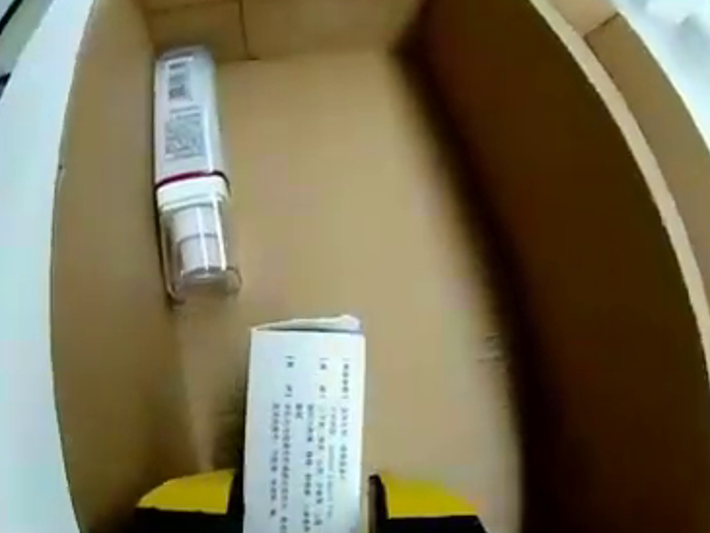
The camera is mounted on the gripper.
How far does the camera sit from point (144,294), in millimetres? 119
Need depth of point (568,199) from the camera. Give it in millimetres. 132
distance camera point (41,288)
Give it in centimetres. 14.6
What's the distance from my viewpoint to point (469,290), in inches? 6.7
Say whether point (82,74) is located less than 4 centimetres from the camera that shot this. no
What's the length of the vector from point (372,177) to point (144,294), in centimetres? 10.9
